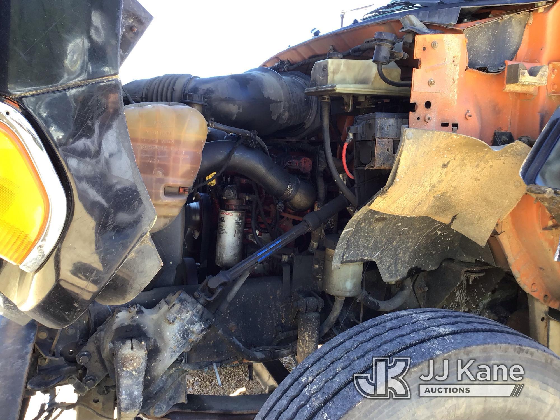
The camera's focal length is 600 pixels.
> Would the black rubber hose at (258, 172) go between two walls 0.5 feet apart?
Yes
> How long is the coolant reservoir tank at (167, 152), as best you can tell in feet? A rough figure will do. Say it as you would aloud.
One foot
> More than 1.2 feet wide: is that true of the black air intake hose at (240, 99)?
No
